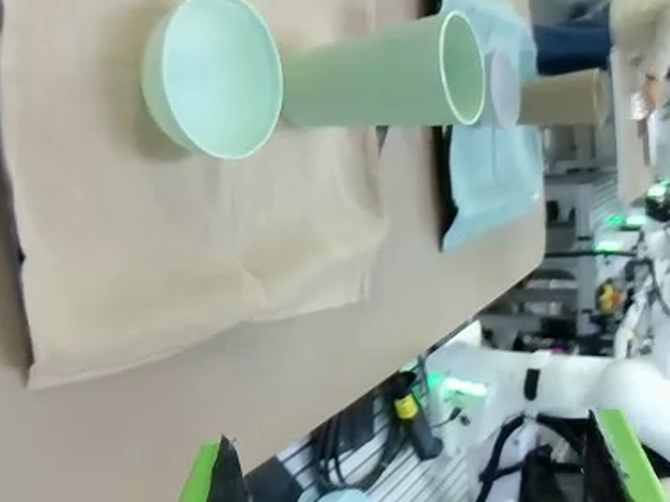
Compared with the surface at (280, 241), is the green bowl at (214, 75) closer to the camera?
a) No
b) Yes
b)
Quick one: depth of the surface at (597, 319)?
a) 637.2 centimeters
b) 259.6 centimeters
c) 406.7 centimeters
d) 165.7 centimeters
b)
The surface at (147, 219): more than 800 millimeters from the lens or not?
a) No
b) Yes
a)
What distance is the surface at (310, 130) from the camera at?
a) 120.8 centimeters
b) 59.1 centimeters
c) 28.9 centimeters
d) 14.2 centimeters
b)
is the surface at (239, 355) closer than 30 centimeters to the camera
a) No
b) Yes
a)
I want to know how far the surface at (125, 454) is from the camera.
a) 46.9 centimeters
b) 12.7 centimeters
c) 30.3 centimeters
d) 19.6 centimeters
a)
